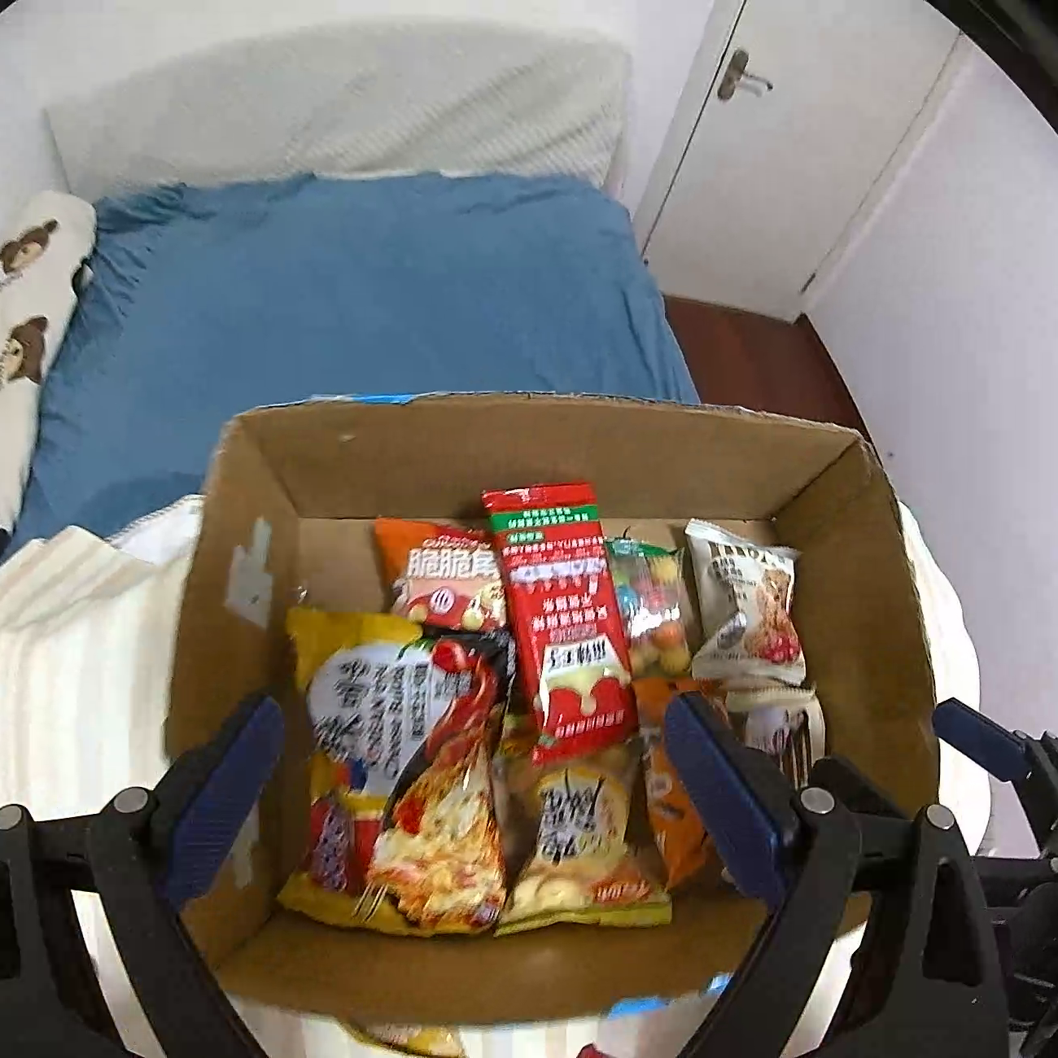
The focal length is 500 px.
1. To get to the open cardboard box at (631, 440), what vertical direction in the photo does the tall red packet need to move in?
up
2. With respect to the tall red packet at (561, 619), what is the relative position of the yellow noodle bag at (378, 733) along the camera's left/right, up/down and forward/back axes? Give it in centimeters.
8 to the left, 5 down and 2 back
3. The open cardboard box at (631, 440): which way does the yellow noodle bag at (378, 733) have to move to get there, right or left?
right
